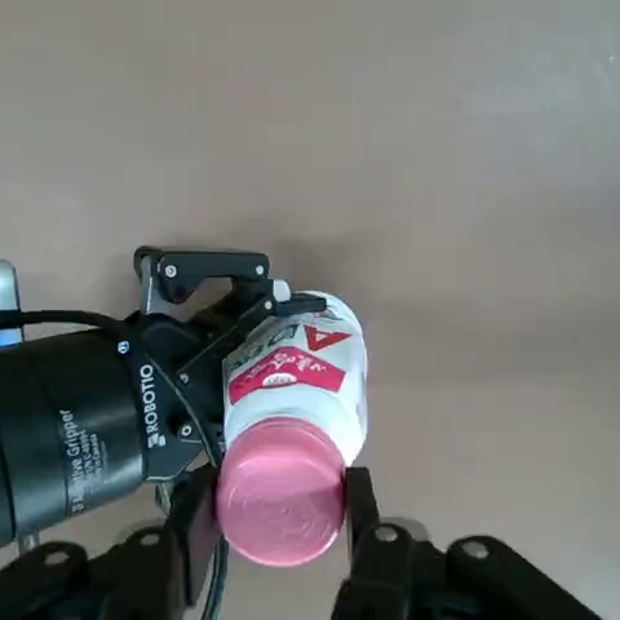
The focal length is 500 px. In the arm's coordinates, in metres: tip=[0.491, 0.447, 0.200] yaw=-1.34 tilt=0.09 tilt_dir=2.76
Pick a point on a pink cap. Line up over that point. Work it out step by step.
Pink cap: at (280, 501)
Where the gripper would land: (284, 487)
Error right in the image: about 0.001 m
Error up in the image: about 0.004 m
Image right, in the arm's axes = (cos(yaw), sin(yaw)) = (cos(-1.34), sin(-1.34)) = (0.229, -0.973)
Image up, in the arm's axes = (-sin(yaw), cos(yaw)) = (0.973, 0.229)
Move = error right * image right + error up * image up = 0.001 * (0.229, -0.973) + 0.004 * (0.973, 0.229) = (0.004, 0.000) m
Goal = tip + move = (0.491, 0.447) + (0.004, 0.000) = (0.495, 0.447) m
Distance to move = sqrt(0.004^2 + 0.000^2) = 0.004 m
Lined up already (within 0.02 m)? 0.004 < 0.02, so yes
